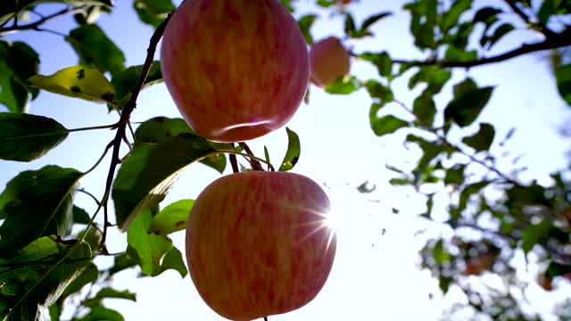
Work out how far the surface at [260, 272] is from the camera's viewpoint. 15.2 in.
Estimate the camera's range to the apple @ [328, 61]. 35.3 in.
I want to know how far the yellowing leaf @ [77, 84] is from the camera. 17.8 in.
